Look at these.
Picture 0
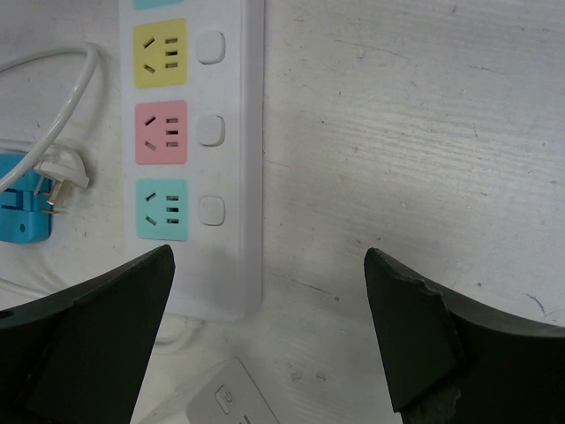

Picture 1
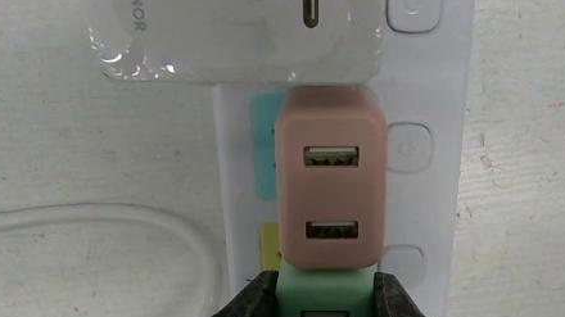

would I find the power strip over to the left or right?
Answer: right
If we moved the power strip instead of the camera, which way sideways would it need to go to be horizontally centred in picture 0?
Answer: right
